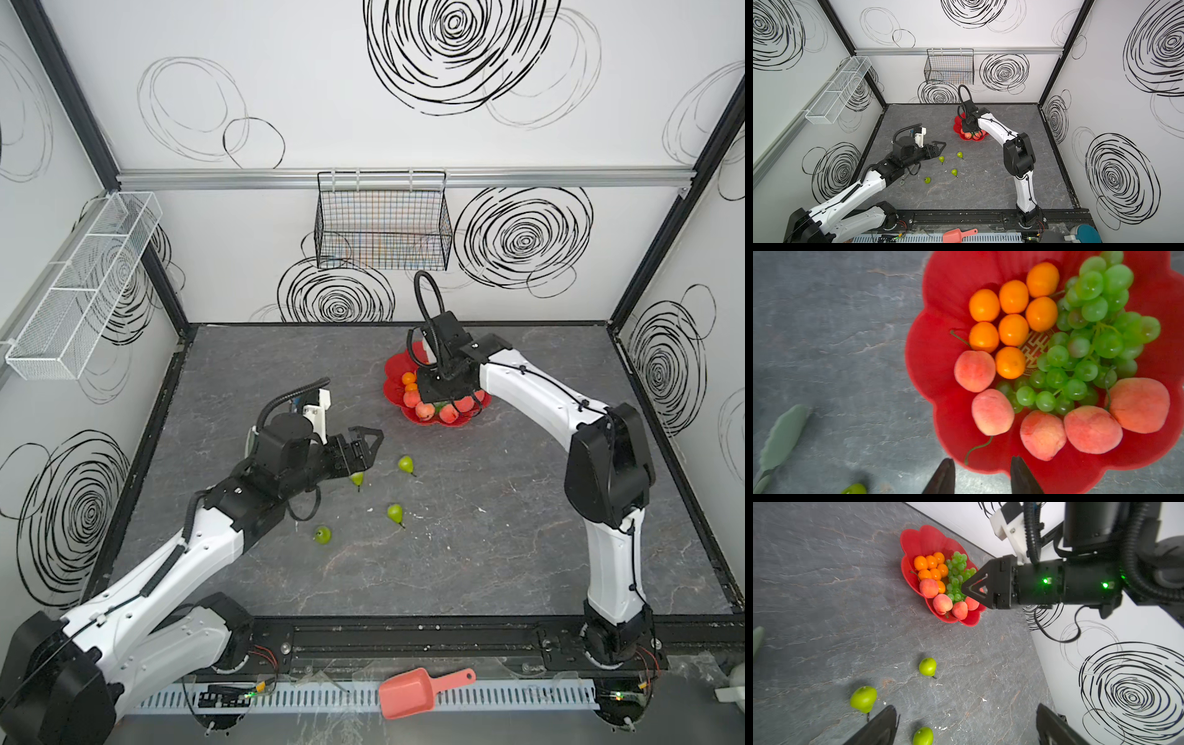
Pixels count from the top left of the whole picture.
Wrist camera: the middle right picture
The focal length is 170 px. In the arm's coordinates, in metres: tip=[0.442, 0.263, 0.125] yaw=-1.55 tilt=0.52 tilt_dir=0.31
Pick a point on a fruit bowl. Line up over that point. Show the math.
Fruit bowl: at (1171, 295)
Going straight down, the gripper lands at: (991, 428)
Offset right in the picture ≈ 0.149 m
Offset up in the picture ≈ 0.107 m
Picture right, in the arm's axes = (cos(yaw), sin(yaw)) = (cos(-1.55), sin(-1.55)) = (0.021, -1.000)
Picture up, in the arm's axes = (-sin(yaw), cos(yaw)) = (1.000, 0.021)
Move = offset right · picture right + offset up · picture up = 0.149 · (0.021, -1.000) + 0.107 · (1.000, 0.021) = (0.110, -0.147) m
Target = tip + move = (0.442, 0.263) + (0.110, -0.147) = (0.552, 0.116) m
Length of the move = √(0.110² + (-0.147)²) = 0.184 m
Lined up already (within 0.02 m)? 0.184 ≥ 0.02, so no
